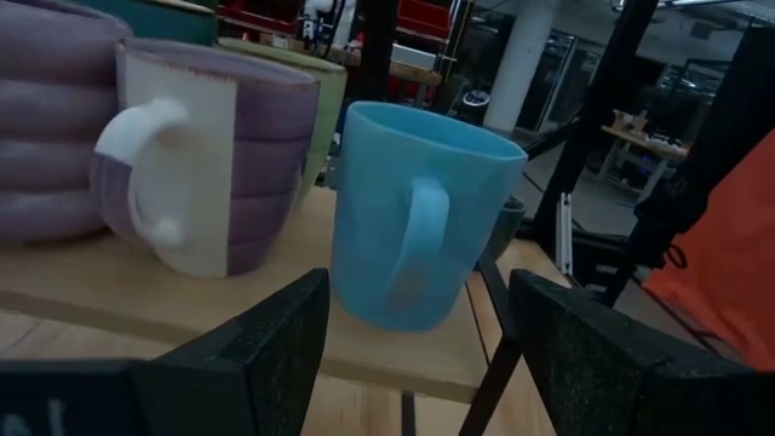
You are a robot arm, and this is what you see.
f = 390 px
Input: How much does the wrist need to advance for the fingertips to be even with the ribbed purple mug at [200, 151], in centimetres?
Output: 6.2 centimetres
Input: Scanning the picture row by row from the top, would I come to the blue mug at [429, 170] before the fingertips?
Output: Yes
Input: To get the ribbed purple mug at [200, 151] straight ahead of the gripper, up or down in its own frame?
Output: Up
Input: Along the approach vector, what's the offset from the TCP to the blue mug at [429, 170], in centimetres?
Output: 5.4 centimetres
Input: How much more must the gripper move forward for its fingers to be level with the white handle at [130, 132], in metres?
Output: 0.039 metres
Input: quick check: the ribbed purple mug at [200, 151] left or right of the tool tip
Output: Left
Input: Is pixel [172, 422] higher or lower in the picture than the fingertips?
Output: Lower
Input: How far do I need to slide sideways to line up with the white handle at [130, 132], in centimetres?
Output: Left 10.0 centimetres
